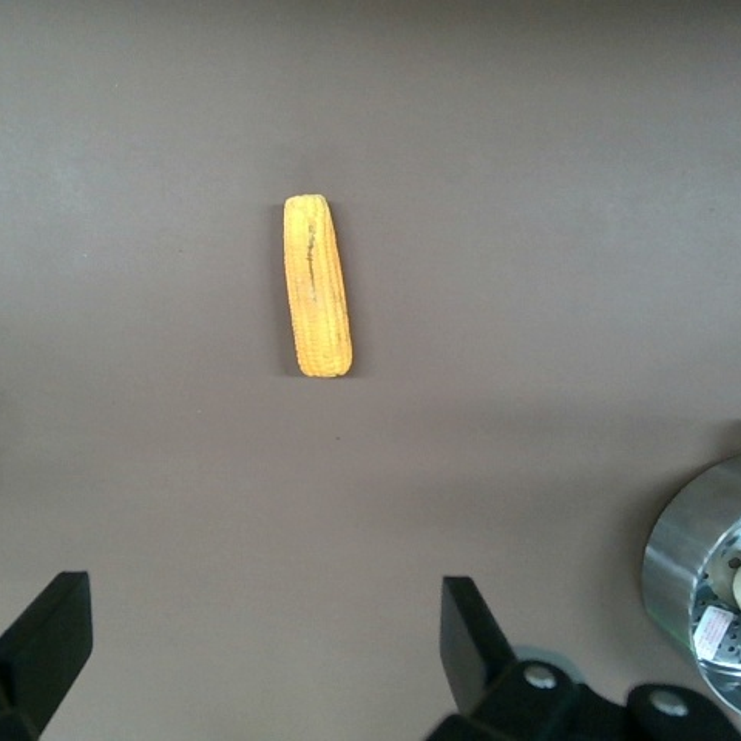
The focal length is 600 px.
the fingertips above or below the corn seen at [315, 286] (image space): below
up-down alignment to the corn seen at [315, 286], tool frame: 9.2 centimetres up
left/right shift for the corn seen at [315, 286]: 1.8 centimetres right
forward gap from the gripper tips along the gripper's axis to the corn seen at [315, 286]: 34.4 centimetres
